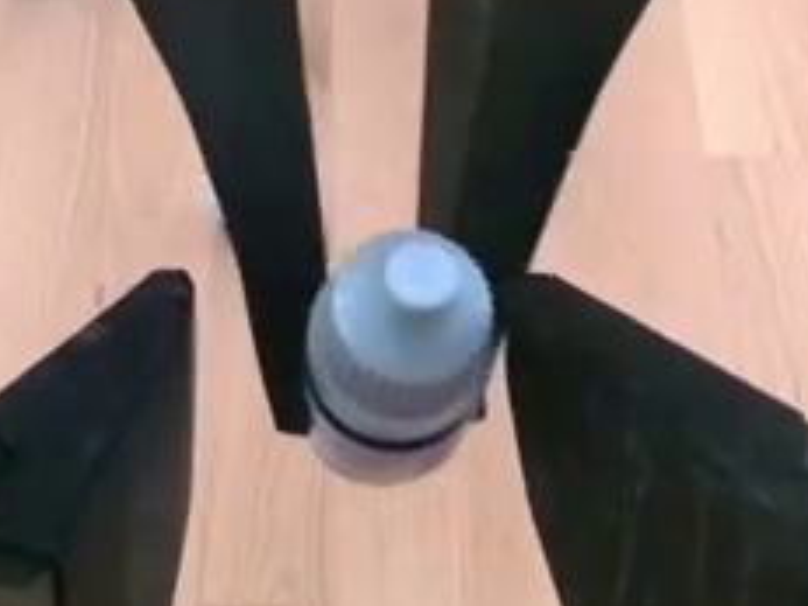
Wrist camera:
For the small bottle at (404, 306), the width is 1.6 centimeters.
